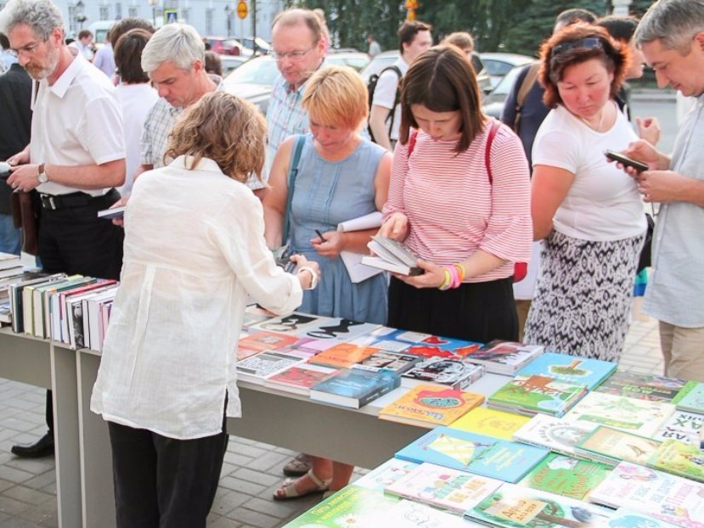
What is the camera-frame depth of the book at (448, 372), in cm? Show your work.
Edge pixels: (402, 376), (484, 370)
True size across the line of sight: about 24.5 cm
Size in the image = sqrt((484 - 402)^2 + (376 - 370)^2) = 82 px
Focal length: about 840 px
Distance from the camera = focal length * true size / size in the image = 840 * 24.5 / 82 = 251.0 cm
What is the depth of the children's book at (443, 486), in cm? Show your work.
Edge pixels: (385, 490), (502, 481)
True size across the line of sight: about 24.7 cm
Size in the image = sqrt((502 - 385)^2 + (490 - 481)^2) = 117 px
Distance from the camera = focal length * true size / size in the image = 840 * 24.7 / 117 = 177.3 cm
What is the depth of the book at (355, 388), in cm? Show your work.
Edge pixels: (314, 385), (392, 390)
True size across the line of sight: about 22.3 cm
Size in the image = sqrt((392 - 314)^2 + (390 - 385)^2) = 78 px
Distance from the camera = focal length * true size / size in the image = 840 * 22.3 / 78 = 240.2 cm
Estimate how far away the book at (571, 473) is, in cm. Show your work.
Edge pixels: (519, 483), (612, 468)
True size across the line of sight: about 20.4 cm
Size in the image = sqrt((612 - 519)^2 + (483 - 468)^2) = 94 px
Distance from the camera = focal length * true size / size in the image = 840 * 20.4 / 94 = 182.3 cm
